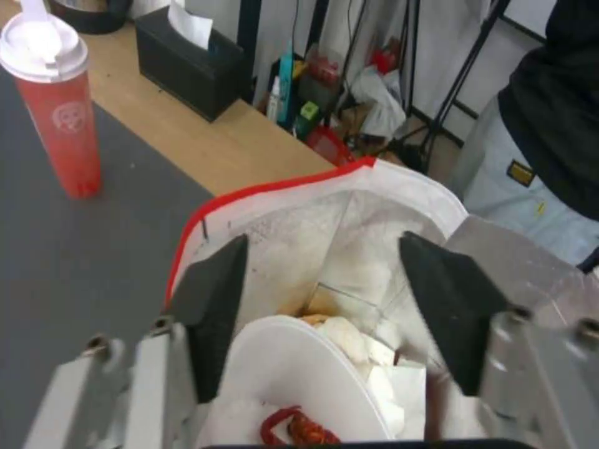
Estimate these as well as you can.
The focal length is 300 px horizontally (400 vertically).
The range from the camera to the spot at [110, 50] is seventy-one centimetres.
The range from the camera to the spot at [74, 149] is forty-four centimetres.
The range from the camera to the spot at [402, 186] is twenty-nine centimetres.
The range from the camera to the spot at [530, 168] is sixty-seven centimetres.
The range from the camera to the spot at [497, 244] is twenty-nine centimetres.
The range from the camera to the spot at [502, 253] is twenty-nine centimetres.
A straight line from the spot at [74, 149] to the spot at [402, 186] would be forty-six centimetres long.
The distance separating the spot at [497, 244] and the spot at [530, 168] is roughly fifty centimetres.
